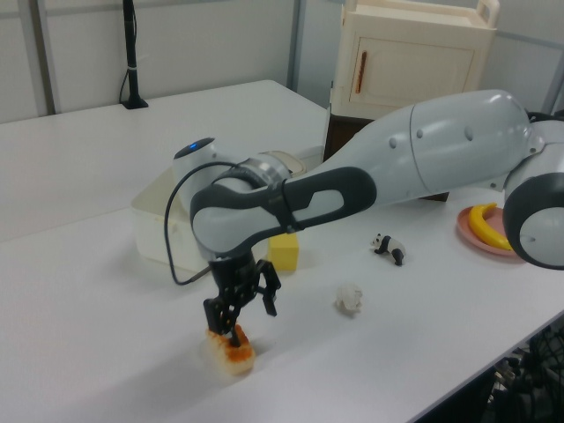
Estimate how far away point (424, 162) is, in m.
0.591
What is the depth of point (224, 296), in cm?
87.1
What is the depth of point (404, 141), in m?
0.600
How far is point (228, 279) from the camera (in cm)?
85.3
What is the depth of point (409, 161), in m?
0.600
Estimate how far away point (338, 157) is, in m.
0.627
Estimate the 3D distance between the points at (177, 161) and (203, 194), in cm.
11.3
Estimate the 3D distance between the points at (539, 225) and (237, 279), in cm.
47.2
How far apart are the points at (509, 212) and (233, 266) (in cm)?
43.7
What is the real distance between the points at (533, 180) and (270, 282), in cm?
52.5
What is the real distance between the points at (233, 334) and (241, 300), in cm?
6.1
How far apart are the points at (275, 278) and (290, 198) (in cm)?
33.3
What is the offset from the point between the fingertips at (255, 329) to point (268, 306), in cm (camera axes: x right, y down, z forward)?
2.3, -3.7, 1.9
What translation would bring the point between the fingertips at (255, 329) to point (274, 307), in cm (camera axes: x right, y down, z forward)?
3.4, -3.5, 1.2
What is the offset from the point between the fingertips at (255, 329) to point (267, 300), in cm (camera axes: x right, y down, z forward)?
2.1, -4.7, 1.2
